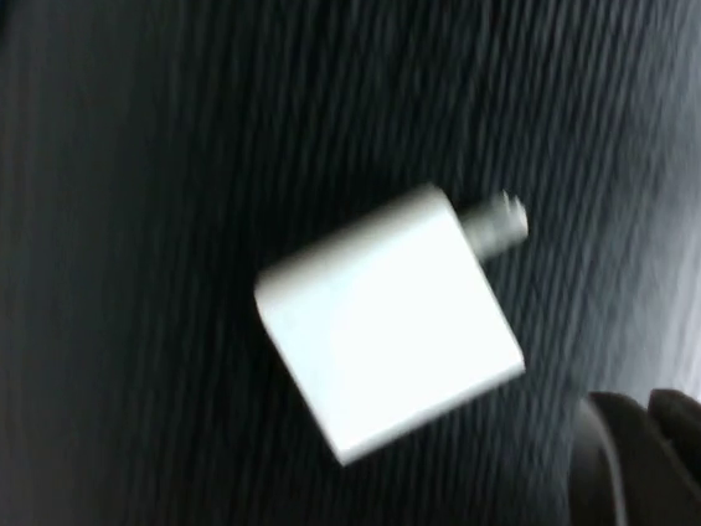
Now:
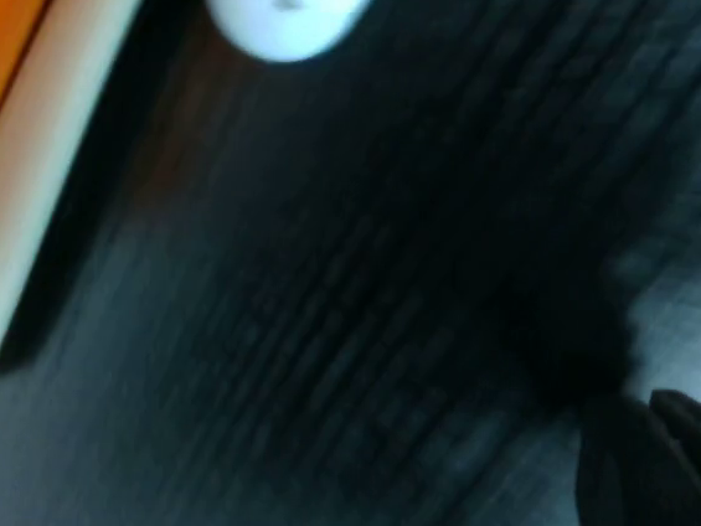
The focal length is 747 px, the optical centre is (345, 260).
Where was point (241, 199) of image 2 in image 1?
out of view
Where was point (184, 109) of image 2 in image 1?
out of view
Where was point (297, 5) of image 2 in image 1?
out of view
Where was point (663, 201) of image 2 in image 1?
[78, 94]
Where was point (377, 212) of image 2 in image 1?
out of view
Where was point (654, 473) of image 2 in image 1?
on the gripper
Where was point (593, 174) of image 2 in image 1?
[32, 94]
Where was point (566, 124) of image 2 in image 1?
[1, 71]
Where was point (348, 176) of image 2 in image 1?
out of view
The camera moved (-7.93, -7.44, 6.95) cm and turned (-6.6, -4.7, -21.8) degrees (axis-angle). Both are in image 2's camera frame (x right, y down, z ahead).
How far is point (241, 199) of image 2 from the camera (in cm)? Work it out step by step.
Same point in image 1: out of view, so can't triangulate
Depth ≈ 13.3 cm
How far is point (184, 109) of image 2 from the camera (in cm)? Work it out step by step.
Same point in image 1: out of view, so can't triangulate
Depth ≈ 13.0 cm
